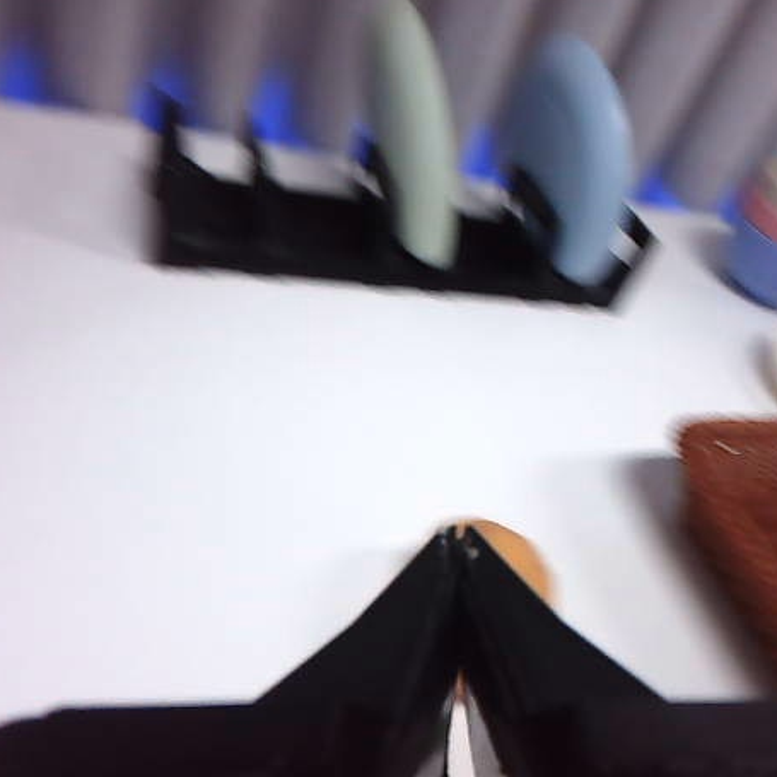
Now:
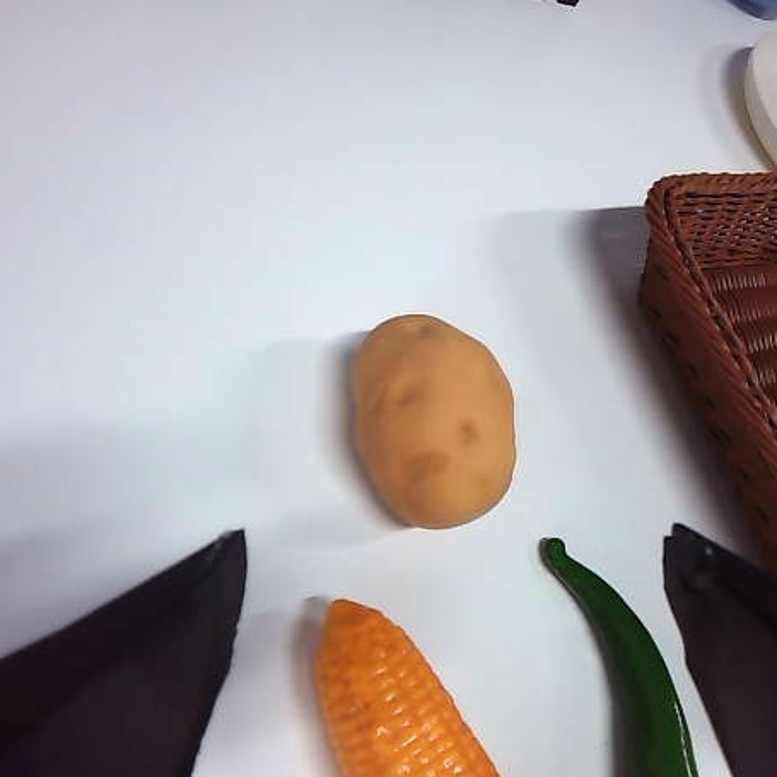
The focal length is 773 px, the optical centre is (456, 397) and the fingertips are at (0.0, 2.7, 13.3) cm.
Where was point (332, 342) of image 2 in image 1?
[395, 547]
